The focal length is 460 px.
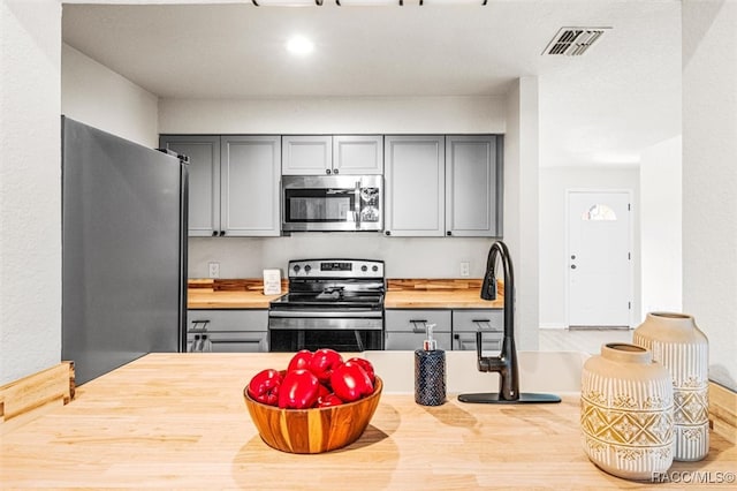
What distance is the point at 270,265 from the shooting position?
3.85m

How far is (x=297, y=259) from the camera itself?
12.6 ft

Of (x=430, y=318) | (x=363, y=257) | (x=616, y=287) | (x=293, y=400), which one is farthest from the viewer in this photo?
(x=616, y=287)

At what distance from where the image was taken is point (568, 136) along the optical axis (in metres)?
4.77

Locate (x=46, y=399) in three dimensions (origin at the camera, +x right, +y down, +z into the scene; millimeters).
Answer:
(-765, 365, 1104)

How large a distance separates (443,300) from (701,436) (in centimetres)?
244

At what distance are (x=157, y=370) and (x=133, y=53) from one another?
2.13m

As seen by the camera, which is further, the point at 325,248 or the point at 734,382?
the point at 325,248

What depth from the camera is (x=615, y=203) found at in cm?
676

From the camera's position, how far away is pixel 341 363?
103 centimetres

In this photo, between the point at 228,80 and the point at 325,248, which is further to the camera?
the point at 325,248

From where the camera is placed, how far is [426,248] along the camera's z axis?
3859mm

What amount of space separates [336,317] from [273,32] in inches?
68.1

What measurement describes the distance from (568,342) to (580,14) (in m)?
4.52

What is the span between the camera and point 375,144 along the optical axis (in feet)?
11.7

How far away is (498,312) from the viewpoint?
3.21 metres

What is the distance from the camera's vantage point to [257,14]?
2258 mm

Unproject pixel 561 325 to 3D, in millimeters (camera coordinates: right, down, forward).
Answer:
(2781, 1154, 6703)

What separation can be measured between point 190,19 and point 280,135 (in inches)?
52.2

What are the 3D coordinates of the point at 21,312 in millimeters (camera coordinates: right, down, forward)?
(-806, 156, 1079)

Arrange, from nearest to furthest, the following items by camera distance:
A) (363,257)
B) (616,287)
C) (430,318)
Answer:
1. (430,318)
2. (363,257)
3. (616,287)

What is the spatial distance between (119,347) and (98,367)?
11 cm

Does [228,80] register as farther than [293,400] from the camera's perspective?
Yes
